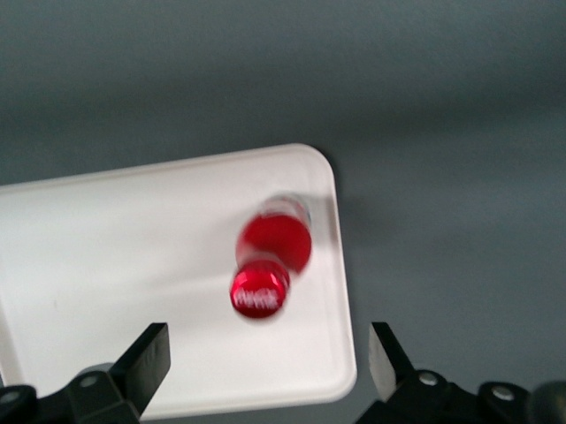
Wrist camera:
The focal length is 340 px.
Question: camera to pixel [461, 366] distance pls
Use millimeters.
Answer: The z-distance from the camera to pixel [461, 366] is 360 millimeters.

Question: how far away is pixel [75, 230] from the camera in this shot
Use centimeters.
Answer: Pixel [75, 230] lies at roughly 34.3 centimeters from the camera.

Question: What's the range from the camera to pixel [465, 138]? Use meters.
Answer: From the lens, pixel [465, 138] is about 0.319 meters away.

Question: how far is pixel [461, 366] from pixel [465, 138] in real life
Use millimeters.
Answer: The Euclidean distance from pixel [465, 138] to pixel [461, 366] measures 238 millimeters.

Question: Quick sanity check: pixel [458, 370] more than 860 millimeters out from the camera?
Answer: No.

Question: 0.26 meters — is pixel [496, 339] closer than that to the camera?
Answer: No.

